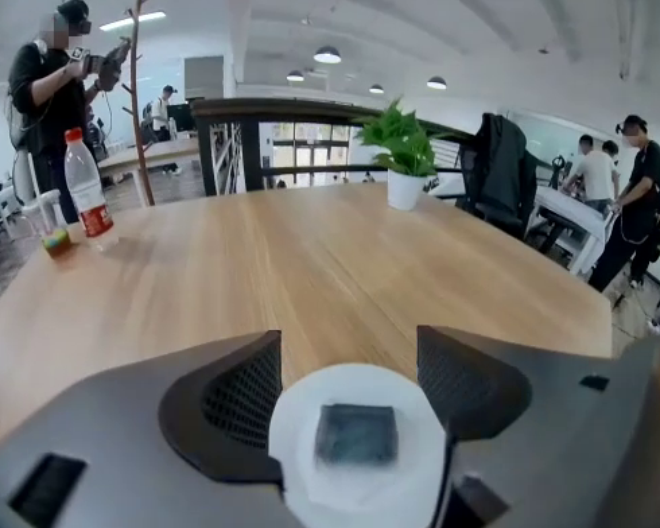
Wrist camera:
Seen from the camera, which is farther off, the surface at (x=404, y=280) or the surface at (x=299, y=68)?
The more distant is the surface at (x=299, y=68).
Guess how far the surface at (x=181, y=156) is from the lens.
It's about 41.0 inches away.
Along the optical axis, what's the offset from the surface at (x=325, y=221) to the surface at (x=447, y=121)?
About 180.6 inches.
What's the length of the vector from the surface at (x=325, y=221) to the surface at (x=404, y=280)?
approx 8.5 inches
